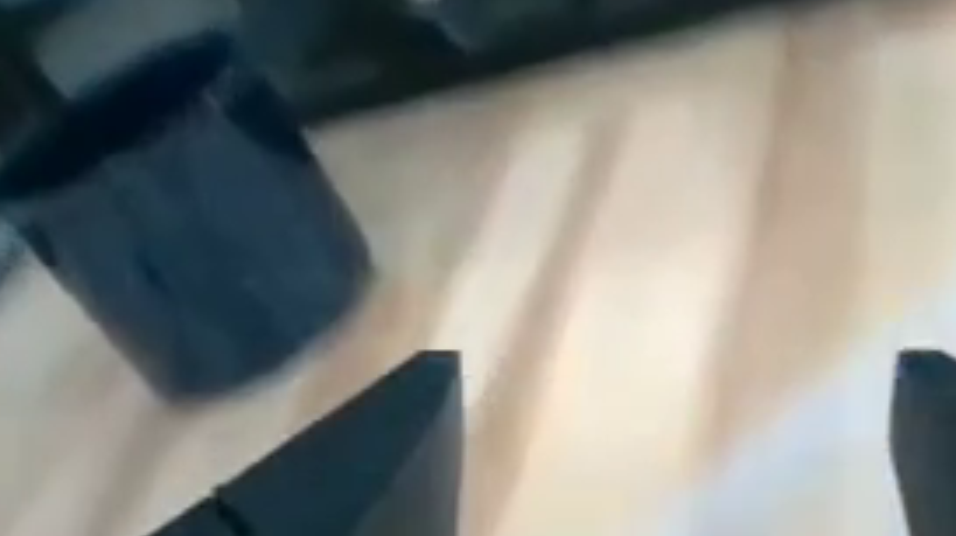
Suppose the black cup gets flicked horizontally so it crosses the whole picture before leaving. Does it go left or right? right
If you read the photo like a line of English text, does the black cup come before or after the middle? before
